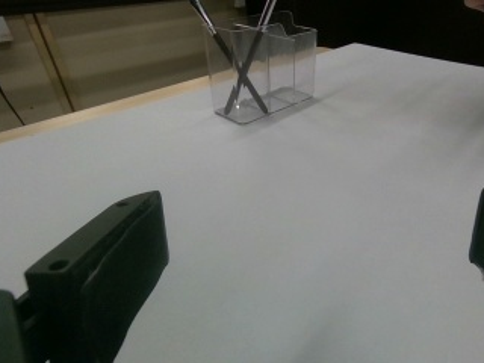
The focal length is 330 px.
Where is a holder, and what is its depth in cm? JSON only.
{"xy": [260, 58], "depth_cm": 34.8}
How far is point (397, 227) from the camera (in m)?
0.23
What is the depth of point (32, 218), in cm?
24.4
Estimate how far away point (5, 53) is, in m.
1.10
